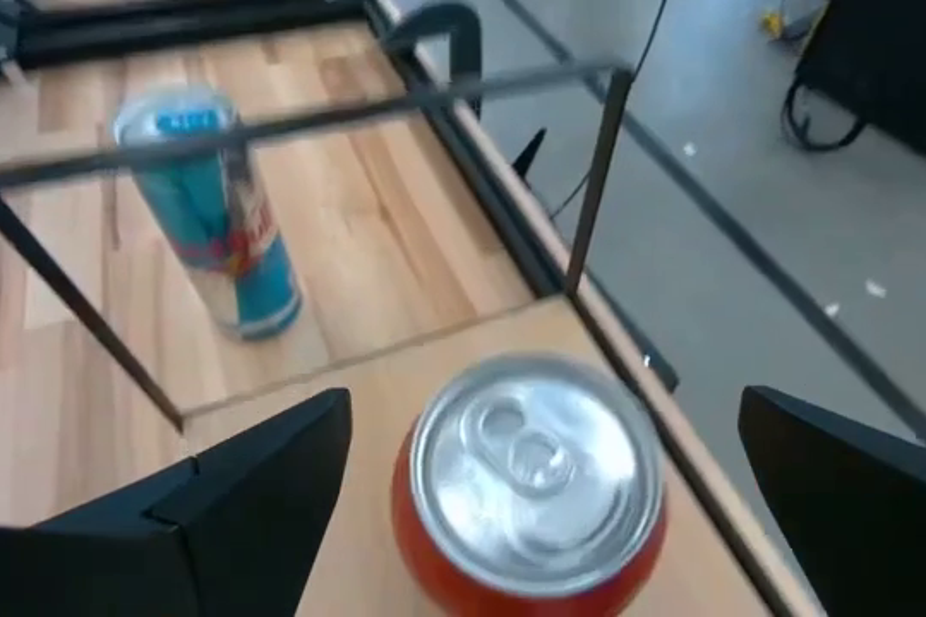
Would the gripper still be short of the can near column 201, row 191 after advancing 9 cm in the direction it points? Write 1 for yes and 0 for no.
1
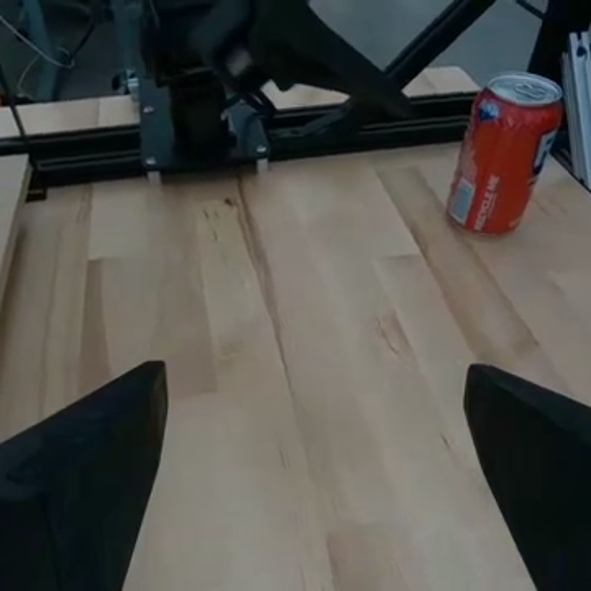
Would the gripper still be short of the can near column 517, row 109 after advancing 20 cm in the direction it points? Write 1 for yes and 0 for no.
1
